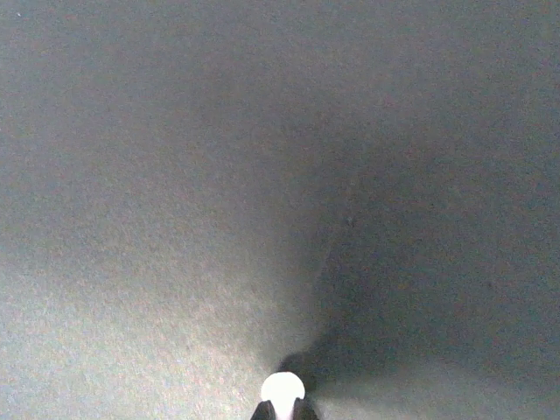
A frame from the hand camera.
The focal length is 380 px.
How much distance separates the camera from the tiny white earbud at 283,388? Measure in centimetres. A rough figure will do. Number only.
11

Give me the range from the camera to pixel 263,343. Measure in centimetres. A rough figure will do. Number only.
12

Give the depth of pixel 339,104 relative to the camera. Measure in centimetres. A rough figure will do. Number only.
11

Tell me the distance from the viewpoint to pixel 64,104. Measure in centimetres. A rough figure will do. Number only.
13

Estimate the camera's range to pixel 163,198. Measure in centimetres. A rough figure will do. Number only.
13

